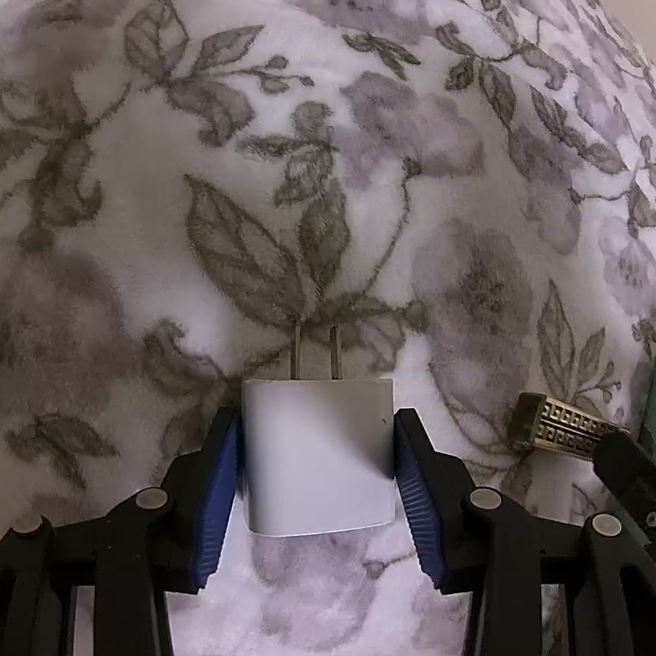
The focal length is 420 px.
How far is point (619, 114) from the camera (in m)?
0.218
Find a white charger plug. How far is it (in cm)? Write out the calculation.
Pixel: (320, 449)
Edges: (244, 432), (392, 429)
Apparent span = √((392 − 244)² + (432 − 429)²) = 148 px
Actual span ≈ 3.9 cm
Depth = focal length × actual span ÷ apparent span = 420 × 3.9 ÷ 148 = 11.1 cm
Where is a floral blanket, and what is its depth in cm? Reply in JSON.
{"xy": [106, 113], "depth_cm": 12.2}
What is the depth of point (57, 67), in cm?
11.7
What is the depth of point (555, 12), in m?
0.216
